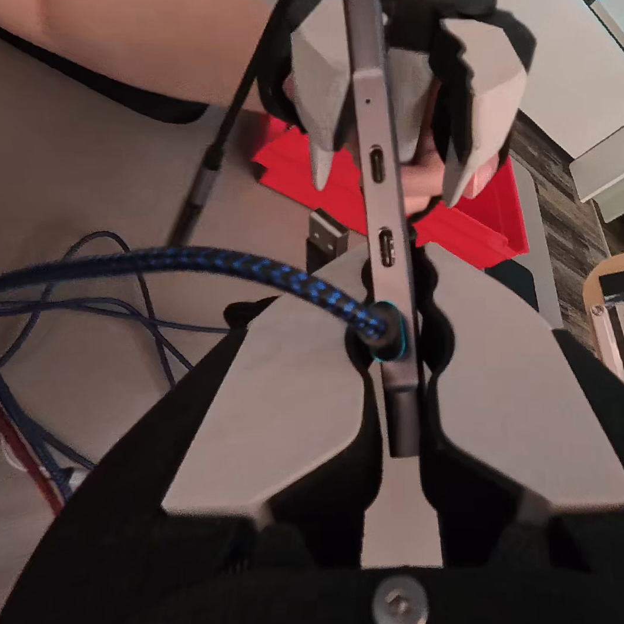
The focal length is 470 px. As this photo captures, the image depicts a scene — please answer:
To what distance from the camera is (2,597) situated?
0.881 feet

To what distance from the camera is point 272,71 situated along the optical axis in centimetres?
17.3

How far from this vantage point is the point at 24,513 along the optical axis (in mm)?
284

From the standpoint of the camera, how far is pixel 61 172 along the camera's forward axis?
14.42 inches

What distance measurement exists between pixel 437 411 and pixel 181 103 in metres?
0.426

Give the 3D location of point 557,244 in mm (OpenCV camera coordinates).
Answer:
(1485, -412, 2564)

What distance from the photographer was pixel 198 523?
0.226ft

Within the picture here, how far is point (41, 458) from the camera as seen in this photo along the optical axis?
292 millimetres

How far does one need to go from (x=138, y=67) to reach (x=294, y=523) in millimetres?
375

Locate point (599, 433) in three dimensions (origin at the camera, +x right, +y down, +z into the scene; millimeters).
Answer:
(45, 19, 67)

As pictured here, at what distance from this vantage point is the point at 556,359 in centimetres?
8.1

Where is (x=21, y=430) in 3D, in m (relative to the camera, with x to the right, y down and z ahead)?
(-0.143, 0.059, 0.289)

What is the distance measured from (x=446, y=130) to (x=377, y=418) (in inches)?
5.39

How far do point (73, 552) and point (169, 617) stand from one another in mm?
19

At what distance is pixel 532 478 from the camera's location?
6.4cm

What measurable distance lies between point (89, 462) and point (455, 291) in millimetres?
263

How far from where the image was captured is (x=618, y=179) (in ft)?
9.463
